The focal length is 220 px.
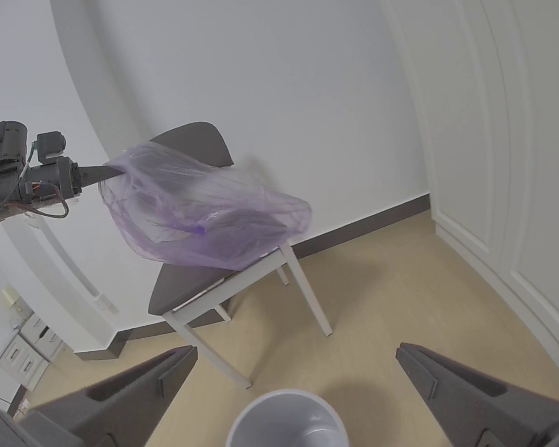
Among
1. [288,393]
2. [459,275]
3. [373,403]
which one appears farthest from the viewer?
[459,275]

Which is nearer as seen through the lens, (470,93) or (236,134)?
(470,93)

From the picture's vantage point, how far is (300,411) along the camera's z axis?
0.368m

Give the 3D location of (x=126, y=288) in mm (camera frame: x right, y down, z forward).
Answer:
(-752, 301, 909)

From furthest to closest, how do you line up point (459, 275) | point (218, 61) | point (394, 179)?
1. point (394, 179)
2. point (218, 61)
3. point (459, 275)

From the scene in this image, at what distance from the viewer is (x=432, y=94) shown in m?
0.506

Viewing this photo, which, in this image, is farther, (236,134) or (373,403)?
(236,134)

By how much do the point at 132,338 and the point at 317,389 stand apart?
1.195 metres

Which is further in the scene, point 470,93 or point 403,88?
point 403,88

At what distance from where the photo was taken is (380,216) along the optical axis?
40.57 inches

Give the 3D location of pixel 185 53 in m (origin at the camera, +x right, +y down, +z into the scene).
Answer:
(-0.398, -0.707, 0.743)

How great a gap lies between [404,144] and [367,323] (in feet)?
2.599

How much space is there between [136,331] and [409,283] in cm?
143.5

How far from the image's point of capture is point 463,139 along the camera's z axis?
0.463 metres

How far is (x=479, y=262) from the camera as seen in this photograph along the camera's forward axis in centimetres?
54.7

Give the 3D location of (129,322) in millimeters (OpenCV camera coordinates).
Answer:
(-859, 541, 1015)

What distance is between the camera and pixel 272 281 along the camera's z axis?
1.078m

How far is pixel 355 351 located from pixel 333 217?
2.077 feet

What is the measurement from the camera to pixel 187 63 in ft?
2.500

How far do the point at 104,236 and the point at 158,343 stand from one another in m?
0.630

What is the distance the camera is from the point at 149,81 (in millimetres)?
783

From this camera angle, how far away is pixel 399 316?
607 mm

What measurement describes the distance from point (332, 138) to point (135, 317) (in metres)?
1.329
